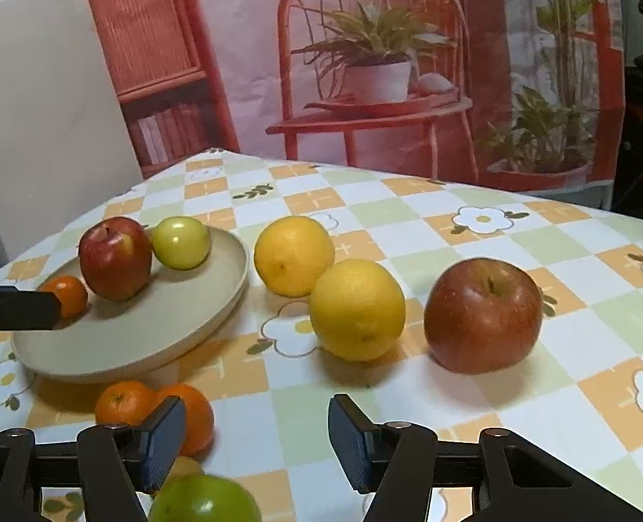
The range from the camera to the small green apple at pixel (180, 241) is 35.1 cm.
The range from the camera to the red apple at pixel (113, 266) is 31.4 cm.
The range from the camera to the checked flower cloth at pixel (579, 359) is 23.6 cm.
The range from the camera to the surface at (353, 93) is 89.4 cm.
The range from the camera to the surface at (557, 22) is 86.5 cm.
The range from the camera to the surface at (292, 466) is 20.4 cm.
